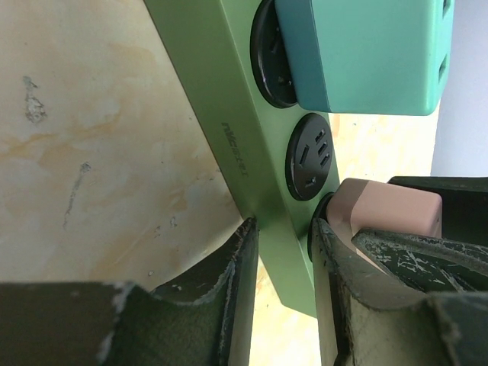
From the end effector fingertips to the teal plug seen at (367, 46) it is 0.09 meters.
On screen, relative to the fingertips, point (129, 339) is lower.
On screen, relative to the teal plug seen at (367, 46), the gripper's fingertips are lower.
